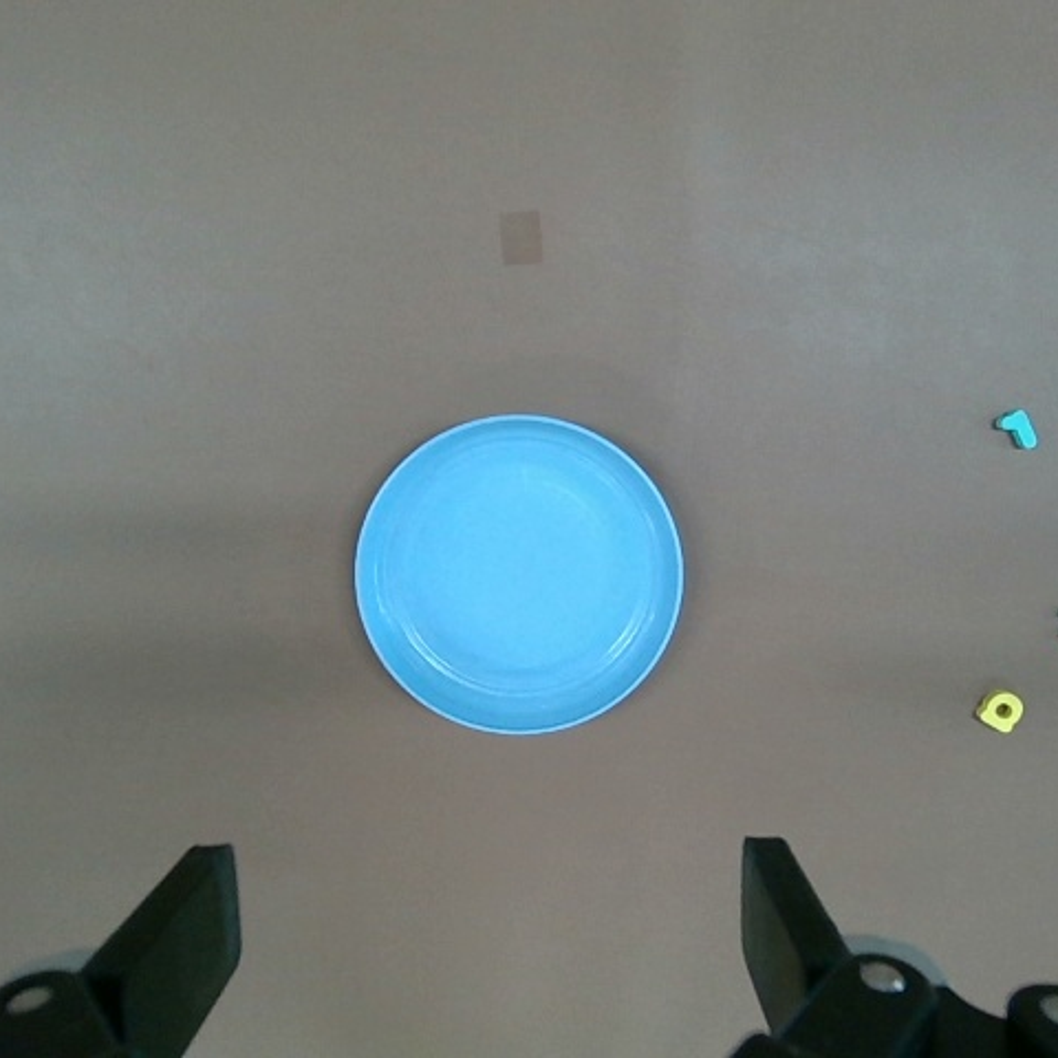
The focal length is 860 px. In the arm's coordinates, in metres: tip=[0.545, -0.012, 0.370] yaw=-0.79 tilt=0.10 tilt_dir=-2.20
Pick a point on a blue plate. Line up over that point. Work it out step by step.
Blue plate: pixel (521, 563)
Going straight down, the gripper lands at: (522, 526)
Gap right in the image ≈ -0.001 m
Gap up in the image ≈ -0.023 m
Image right, in the arm's axes = (cos(yaw), sin(yaw)) = (cos(-0.79), sin(-0.79)) = (0.704, -0.710)
Image up, in the arm's axes = (-sin(yaw), cos(yaw)) = (0.710, 0.704)
Move = gap right * image right + gap up * image up = -0.001 * (0.704, -0.710) + (-0.023) * (0.710, 0.704) = (-0.017, -0.015) m
Goal = tip + move = (0.545, -0.012) + (-0.017, -0.015) = (0.528, -0.027) m
Length of the move = sqrt((-0.017)^2 + (-0.015)^2) = 0.023 m
Lined up already (within 0.02 m)? 0.023 >= 0.02, so no
